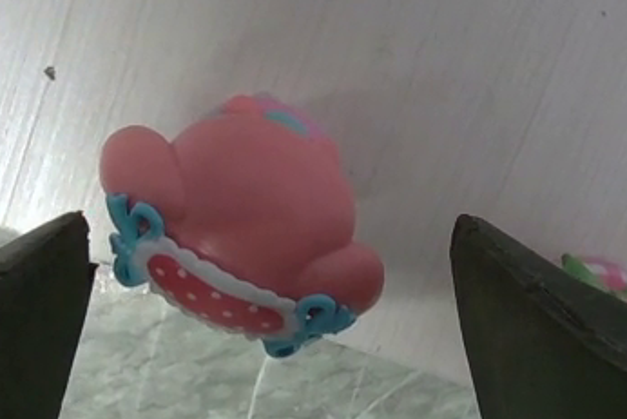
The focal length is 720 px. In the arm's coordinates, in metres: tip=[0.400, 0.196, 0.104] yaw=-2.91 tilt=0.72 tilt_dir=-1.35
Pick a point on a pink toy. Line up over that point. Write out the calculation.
Pink toy: at (231, 213)
Where the gripper would land: (268, 233)
Offset right in the image: about -0.005 m
Offset up in the image: about 0.011 m
Image right, in the arm's axes = (cos(yaw), sin(yaw)) = (cos(-2.91), sin(-2.91)) = (-0.973, -0.230)
Image up, in the arm's axes = (-sin(yaw), cos(yaw)) = (0.230, -0.973)
Move = offset right * image right + offset up * image up = -0.005 * (-0.973, -0.230) + 0.011 * (0.230, -0.973) = (0.007, -0.010) m
Target = tip + move = (0.400, 0.196) + (0.007, -0.010) = (0.407, 0.186) m
Distance to move = sqrt(0.007^2 + (-0.010)^2) = 0.012 m
Lined up to begin with (within 0.02 m)? 0.012 < 0.02, so yes
